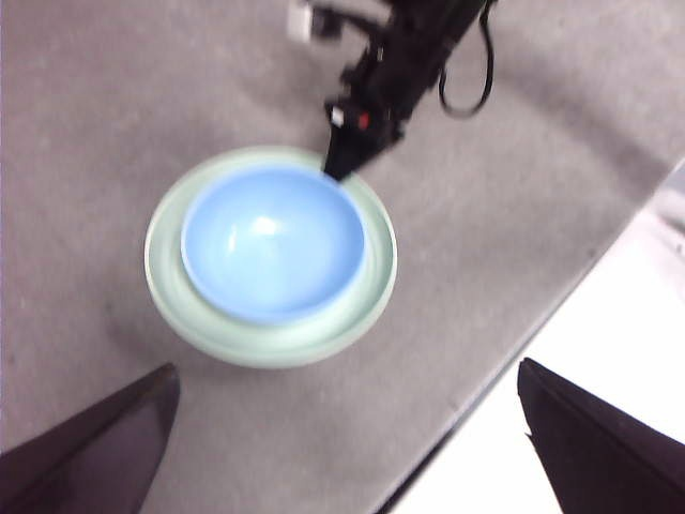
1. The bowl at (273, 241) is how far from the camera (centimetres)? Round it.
About 43 centimetres from the camera.
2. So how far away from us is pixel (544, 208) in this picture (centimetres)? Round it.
Estimated at 50 centimetres.
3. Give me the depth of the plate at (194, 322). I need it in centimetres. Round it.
I'd say 37 centimetres.
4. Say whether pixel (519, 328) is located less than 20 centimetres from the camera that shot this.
no
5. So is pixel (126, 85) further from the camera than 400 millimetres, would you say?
yes
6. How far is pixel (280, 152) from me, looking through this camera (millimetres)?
Its depth is about 497 millimetres.
